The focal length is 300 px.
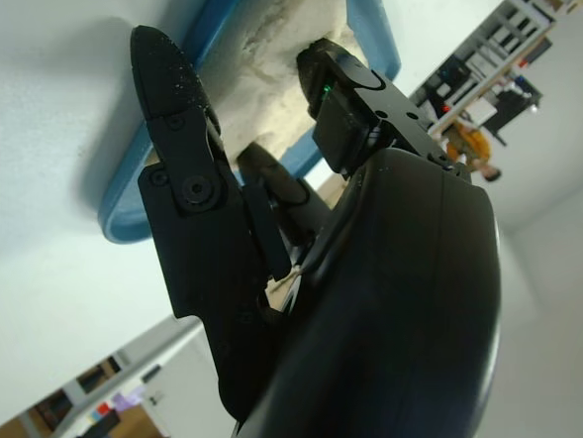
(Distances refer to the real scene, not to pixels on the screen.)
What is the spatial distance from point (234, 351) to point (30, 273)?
0.15 metres

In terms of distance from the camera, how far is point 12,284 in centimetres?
14.8

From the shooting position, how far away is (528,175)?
11.613ft

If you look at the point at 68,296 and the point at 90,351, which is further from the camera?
the point at 90,351

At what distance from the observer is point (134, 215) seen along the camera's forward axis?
0.529ft

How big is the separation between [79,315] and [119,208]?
0.15 meters

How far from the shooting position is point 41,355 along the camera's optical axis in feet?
0.85

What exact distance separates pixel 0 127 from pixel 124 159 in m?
0.04

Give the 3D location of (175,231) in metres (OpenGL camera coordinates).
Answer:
(-0.028, -0.003, -0.072)

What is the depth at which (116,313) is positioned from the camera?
0.30 metres

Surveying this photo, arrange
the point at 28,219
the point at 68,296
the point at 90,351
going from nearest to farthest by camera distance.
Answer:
the point at 28,219 < the point at 68,296 < the point at 90,351

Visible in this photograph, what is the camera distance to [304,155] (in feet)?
0.86

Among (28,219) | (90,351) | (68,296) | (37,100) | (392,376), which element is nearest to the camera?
(392,376)

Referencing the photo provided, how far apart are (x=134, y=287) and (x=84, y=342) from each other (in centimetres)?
10.5

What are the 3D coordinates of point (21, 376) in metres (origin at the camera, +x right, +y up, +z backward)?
(-0.250, -0.145, -0.266)

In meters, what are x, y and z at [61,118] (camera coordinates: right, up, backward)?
(-0.076, 0.033, -0.096)

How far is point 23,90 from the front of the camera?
3.24 inches

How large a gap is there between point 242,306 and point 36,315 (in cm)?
20.2

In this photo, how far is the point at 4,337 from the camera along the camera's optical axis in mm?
187

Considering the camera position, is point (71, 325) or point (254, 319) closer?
point (254, 319)

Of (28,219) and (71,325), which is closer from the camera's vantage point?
(28,219)

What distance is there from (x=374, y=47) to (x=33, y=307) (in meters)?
0.27

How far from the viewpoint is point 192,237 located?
7.2cm
